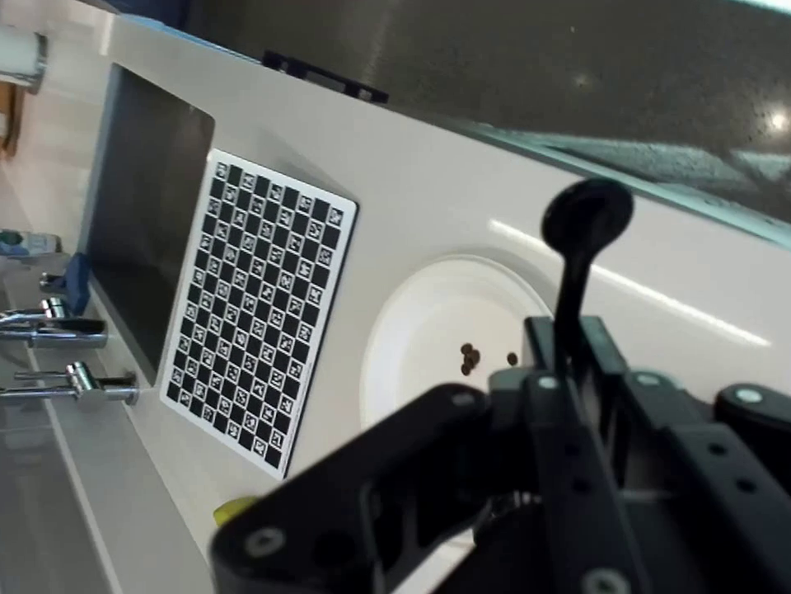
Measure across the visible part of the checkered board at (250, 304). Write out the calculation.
Physical size ≈ 29.6 cm
Edges: (215, 436), (285, 176)
Size in the image = √((285 - 215)² + (436 - 176)²) = 269 px
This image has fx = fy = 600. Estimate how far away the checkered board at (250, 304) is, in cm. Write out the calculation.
Depth = focal length × physical size / size in the image = 600 × 29.6 / 269 = 66.0 cm
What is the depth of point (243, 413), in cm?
64.5
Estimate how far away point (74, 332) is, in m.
1.07
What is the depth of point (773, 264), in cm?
30.8
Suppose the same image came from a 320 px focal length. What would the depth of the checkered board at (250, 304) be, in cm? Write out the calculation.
Depth = focal length × physical size / size in the image = 320 × 29.6 / 269 = 35.2 cm
